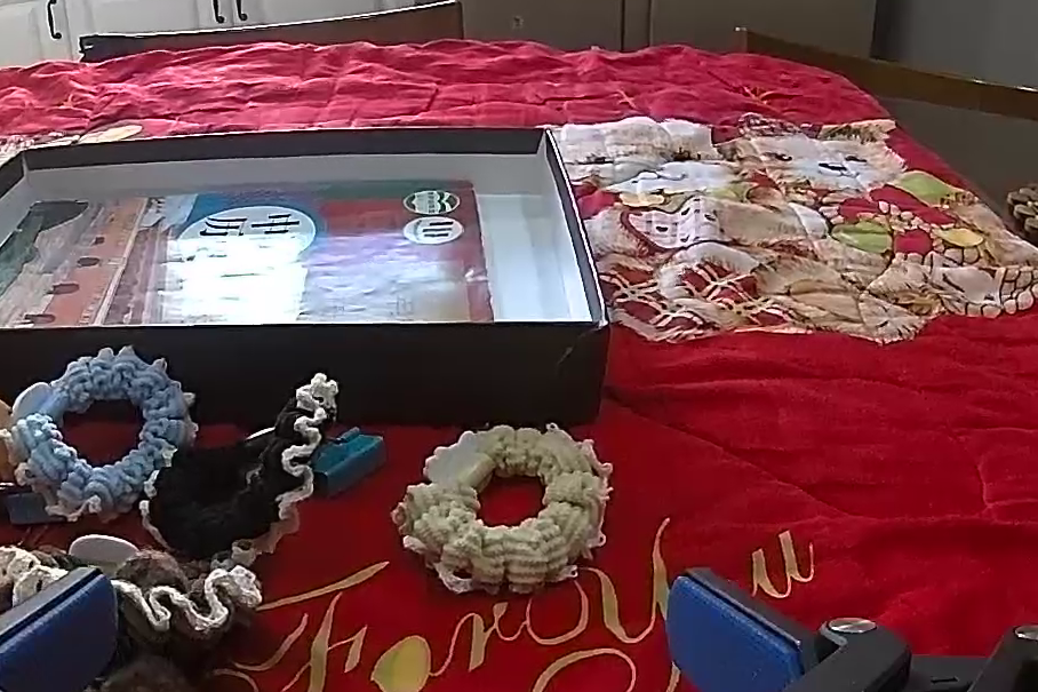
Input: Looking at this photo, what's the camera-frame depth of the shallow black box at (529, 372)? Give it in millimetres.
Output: 290 mm.
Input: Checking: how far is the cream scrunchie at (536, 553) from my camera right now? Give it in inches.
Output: 9.2 in.
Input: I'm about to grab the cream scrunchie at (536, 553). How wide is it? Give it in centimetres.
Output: 6.3 cm.
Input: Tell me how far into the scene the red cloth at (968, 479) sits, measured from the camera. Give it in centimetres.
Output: 26.2 cm.
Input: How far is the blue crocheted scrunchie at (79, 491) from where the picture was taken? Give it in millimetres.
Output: 248 mm.
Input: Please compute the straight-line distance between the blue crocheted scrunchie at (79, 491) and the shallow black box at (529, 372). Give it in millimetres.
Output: 154 mm.
